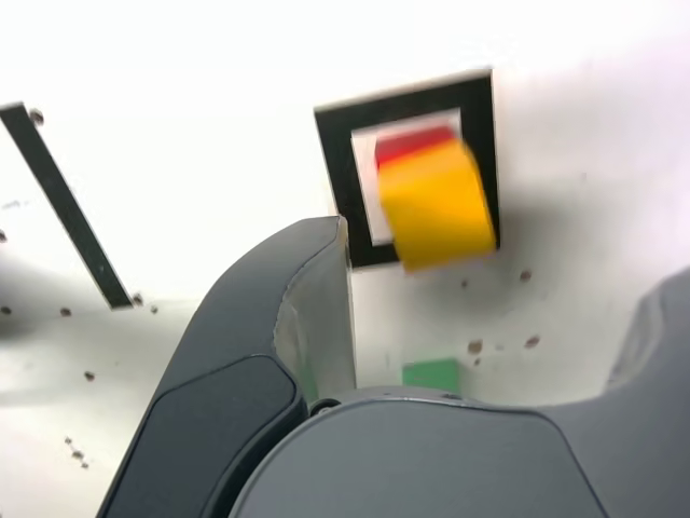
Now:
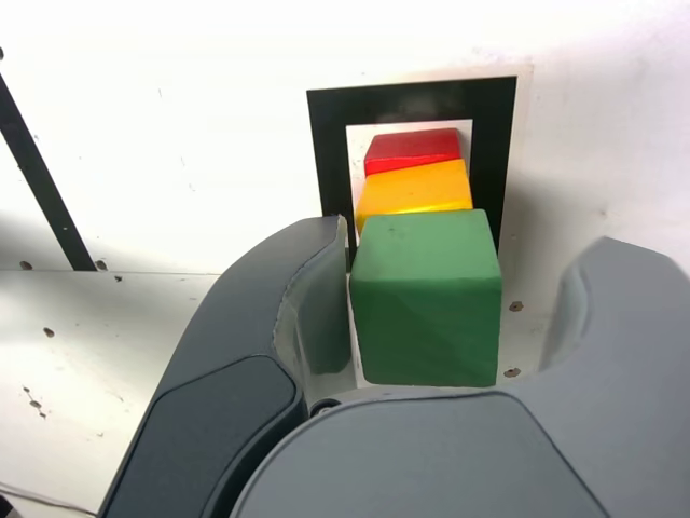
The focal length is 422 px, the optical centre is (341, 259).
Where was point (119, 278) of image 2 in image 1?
[155, 311]
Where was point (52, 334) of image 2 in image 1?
[92, 377]
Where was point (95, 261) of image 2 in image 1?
[131, 297]
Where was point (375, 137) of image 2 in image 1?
[378, 139]
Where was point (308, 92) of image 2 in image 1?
[315, 108]
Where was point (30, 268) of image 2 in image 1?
[69, 313]
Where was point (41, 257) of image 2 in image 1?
[79, 301]
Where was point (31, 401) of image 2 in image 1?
[73, 453]
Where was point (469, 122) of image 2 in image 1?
[457, 119]
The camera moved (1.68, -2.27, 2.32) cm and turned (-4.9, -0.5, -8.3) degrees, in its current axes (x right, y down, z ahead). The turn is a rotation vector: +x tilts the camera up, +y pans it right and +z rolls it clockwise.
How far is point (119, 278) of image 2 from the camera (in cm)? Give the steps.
Same point in image 1: (155, 311)
Lens distortion: small
With the camera's turn undone = (155, 311) rotated by (4.9, 0.5, 8.3) degrees = (157, 248)
Disparity in x = 157 - 119 = 38 px
Pixels from centre = 157 - 341 = -184 px
Depth = (focal length * move right - pixels from centre * move ahead) / disparity = (422 * 1.68 - (-184) * 2.32) / 38 = (708.96 - (-426.88)) / 38 = 1135.84 / 38 = 29.9 cm
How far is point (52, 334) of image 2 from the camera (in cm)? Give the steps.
Same point in image 1: (92, 377)
Lens distortion: small
With the camera's turn undone = (92, 377) rotated by (4.9, 0.5, 8.3) degrees = (89, 303)
Disparity in x = 89 - 52 = 37 px
Pixels from centre = 89 - 341 = -252 px
Depth = (focal length * move right - pixels from centre * move ahead) / disparity = (422 * 1.68 - (-252) * 2.32) / 37 = (708.96 - (-584.64)) / 37 = 1293.6 / 37 = 35.0 cm
